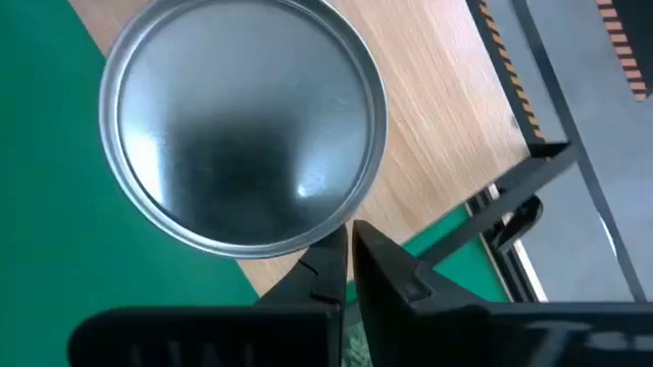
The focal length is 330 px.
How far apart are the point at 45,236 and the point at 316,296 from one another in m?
0.32

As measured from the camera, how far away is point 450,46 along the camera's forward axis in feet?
0.69

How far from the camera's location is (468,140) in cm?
21.4

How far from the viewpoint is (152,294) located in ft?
0.98

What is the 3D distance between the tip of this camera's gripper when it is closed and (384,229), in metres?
0.10

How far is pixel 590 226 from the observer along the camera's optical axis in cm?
147.2

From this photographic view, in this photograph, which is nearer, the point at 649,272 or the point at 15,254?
the point at 15,254

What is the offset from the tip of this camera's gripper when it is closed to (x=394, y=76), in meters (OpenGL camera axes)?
(0.033, 0.083, -0.091)

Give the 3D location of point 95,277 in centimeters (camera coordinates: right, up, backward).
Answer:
(-20.0, -8.2, -28.8)

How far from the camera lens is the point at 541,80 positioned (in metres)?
1.38

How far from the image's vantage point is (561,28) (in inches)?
54.95

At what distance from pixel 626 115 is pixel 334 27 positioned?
1.99 metres

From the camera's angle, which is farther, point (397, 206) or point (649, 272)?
point (649, 272)

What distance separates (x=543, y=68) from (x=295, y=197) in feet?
5.42

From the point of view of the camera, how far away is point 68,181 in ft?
0.92

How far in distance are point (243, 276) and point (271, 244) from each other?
236 millimetres

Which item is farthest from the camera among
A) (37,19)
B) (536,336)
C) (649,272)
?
(649,272)

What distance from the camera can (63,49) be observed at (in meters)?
0.28

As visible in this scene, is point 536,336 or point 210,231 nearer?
point 536,336

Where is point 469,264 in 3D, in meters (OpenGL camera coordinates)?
(0.169, -0.093, -0.381)

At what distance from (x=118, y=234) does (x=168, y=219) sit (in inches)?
9.41

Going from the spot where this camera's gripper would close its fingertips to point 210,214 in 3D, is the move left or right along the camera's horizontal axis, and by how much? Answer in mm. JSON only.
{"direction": "left", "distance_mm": 45}

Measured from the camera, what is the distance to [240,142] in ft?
0.34

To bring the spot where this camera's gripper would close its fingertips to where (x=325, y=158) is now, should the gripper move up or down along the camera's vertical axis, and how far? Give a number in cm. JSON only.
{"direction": "up", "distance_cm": 2.7}

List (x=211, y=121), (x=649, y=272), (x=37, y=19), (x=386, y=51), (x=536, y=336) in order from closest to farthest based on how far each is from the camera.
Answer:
1. (x=536, y=336)
2. (x=211, y=121)
3. (x=386, y=51)
4. (x=37, y=19)
5. (x=649, y=272)

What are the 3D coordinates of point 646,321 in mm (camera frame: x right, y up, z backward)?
(35, -15, -35)

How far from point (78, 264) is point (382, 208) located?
0.27 meters
